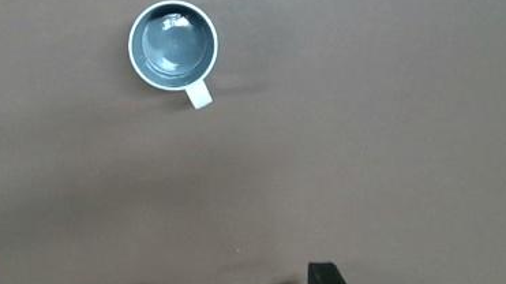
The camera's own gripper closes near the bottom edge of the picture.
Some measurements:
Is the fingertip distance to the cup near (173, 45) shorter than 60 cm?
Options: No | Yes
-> Yes
